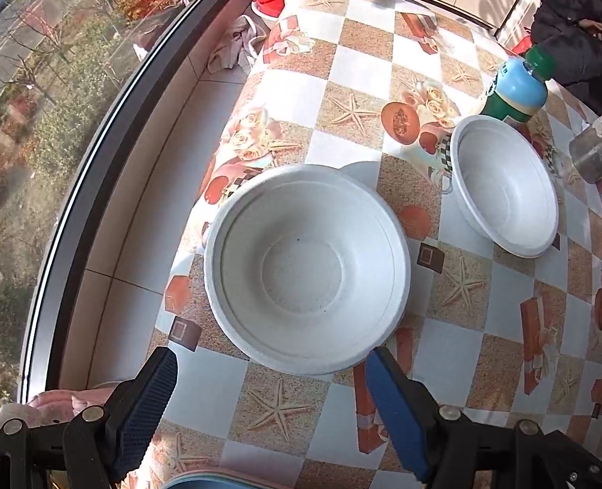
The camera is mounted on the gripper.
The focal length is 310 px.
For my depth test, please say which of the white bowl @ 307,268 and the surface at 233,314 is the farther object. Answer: the white bowl @ 307,268
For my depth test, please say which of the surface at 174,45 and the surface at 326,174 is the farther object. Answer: the surface at 174,45
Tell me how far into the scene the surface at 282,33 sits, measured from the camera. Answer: 30.2 centimeters
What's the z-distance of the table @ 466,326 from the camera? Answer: 23.3 centimeters
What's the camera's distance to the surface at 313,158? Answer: 25.9 centimeters
